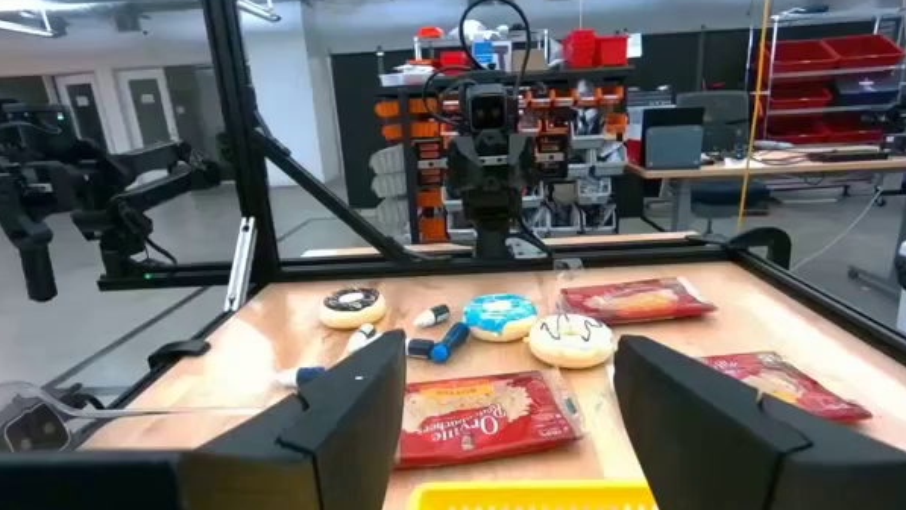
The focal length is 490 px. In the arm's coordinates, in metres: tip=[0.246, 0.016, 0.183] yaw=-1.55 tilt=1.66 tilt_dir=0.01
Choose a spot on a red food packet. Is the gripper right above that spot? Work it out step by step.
Red food packet: at (759, 368)
Spot straight below the gripper: below the image
Offset right in the image: about 0.239 m
Offset up in the image: about 0.286 m
Image right, in the arm's axes = (cos(yaw), sin(yaw)) = (cos(-1.55), sin(-1.55)) = (0.021, -1.000)
Image up, in the arm's axes = (-sin(yaw), cos(yaw)) = (1.000, 0.021)
Move = offset right * image right + offset up * image up = 0.239 * (0.021, -1.000) + 0.286 * (1.000, 0.021) = (0.291, -0.233) m
Target = tip + move = (0.246, 0.016) + (0.291, -0.233) = (0.537, -0.217) m
Length of the move = sqrt(0.291^2 + (-0.233)^2) = 0.373 m
Lined up (within 0.02 m)? 0.373 >= 0.02, so no
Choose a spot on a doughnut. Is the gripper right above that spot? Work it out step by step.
Doughnut: at (500, 314)
Spot straight below the gripper: below the image
Offset right in the image: about 0.022 m
Offset up in the image: about 0.409 m
Image right, in the arm's axes = (cos(yaw), sin(yaw)) = (cos(-1.55), sin(-1.55)) = (0.021, -1.000)
Image up, in the arm's axes = (-sin(yaw), cos(yaw)) = (1.000, 0.021)
Move = offset right * image right + offset up * image up = 0.022 * (0.021, -1.000) + 0.409 * (1.000, 0.021) = (0.409, -0.013) m
Target = tip + move = (0.246, 0.016) + (0.409, -0.013) = (0.655, 0.003) m
Length of the move = sqrt(0.409^2 + (-0.013)^2) = 0.409 m
Lined up (within 0.02 m)? 0.409 >= 0.02, so no
